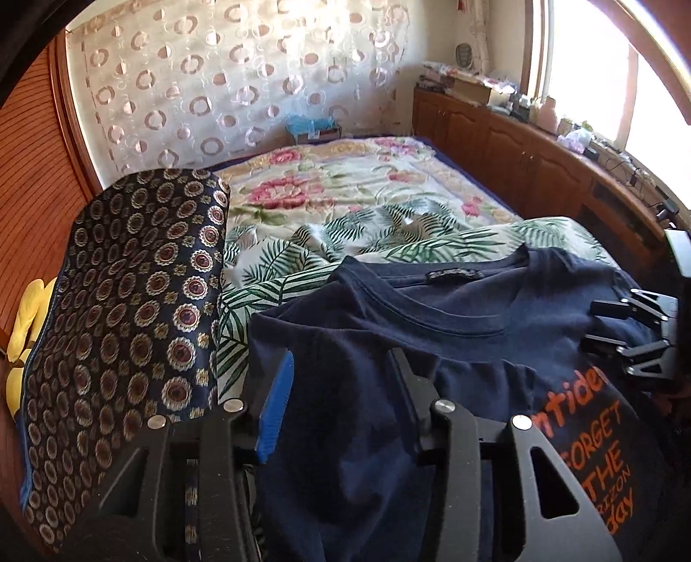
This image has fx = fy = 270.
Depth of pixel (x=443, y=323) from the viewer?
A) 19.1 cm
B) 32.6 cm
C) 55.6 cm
A)
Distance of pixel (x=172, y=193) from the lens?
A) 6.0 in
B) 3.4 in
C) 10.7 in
A)
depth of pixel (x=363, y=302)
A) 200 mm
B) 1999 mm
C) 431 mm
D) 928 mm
A)
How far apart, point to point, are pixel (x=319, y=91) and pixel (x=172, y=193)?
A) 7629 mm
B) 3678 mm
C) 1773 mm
C)
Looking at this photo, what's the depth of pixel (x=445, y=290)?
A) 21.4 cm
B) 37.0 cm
A)
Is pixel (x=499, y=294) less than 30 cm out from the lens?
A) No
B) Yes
B)
